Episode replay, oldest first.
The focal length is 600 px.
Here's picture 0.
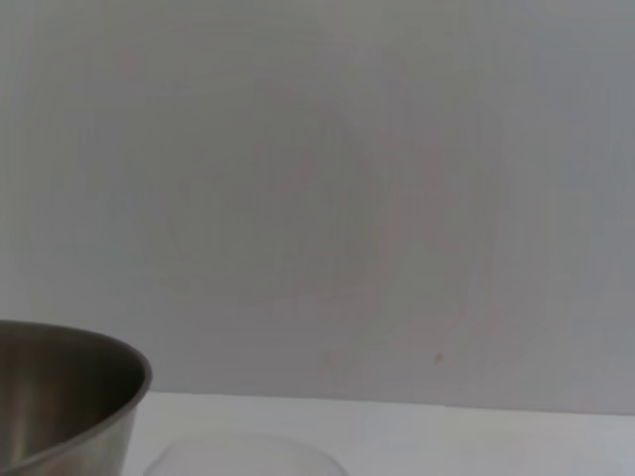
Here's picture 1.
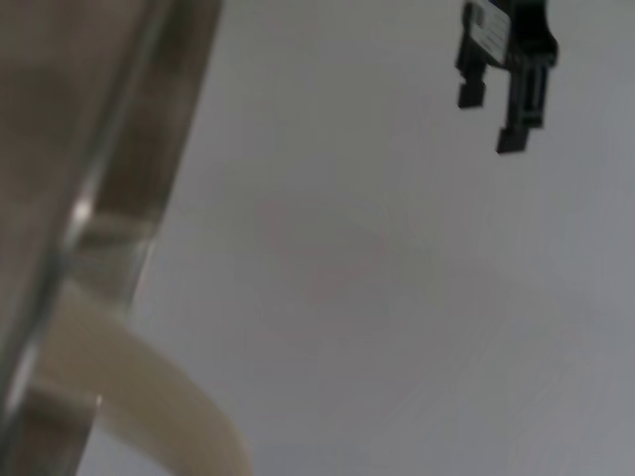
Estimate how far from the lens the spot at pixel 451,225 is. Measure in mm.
Approximately 556 mm.
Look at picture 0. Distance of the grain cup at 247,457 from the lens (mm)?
Approximately 385 mm.
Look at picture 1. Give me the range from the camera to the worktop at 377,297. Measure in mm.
Approximately 534 mm.
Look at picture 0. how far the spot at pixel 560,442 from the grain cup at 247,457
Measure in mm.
Approximately 221 mm.
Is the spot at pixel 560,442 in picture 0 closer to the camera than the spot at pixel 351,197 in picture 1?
Yes.
